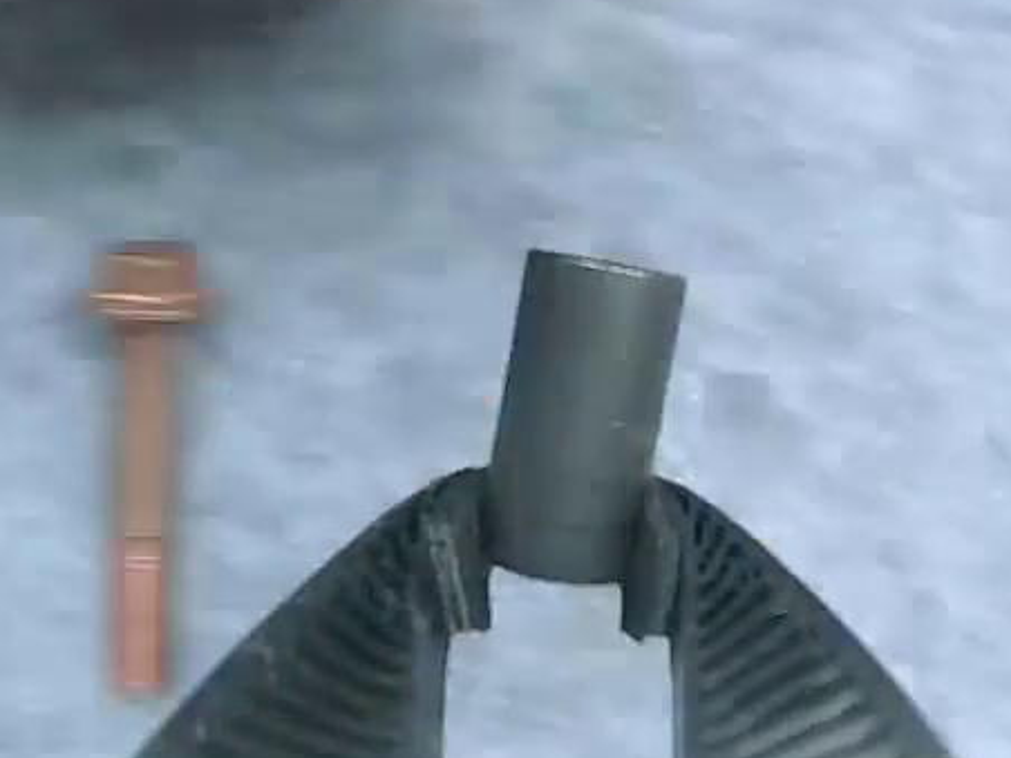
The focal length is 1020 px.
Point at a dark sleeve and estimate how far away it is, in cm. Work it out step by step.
Location: (584, 403)
Edges: (548, 581), (608, 262)
Apparent size = sqrt((608 - 548)**2 + (581 - 262)**2) = 325 px
Physical size ~ 3.6 cm
Depth = focal length * physical size / apparent size = 1020 * 3.6 / 325 = 11.3 cm
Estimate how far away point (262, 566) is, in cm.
16.8
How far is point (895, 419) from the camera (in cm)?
16.6
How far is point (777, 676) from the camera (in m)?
0.09
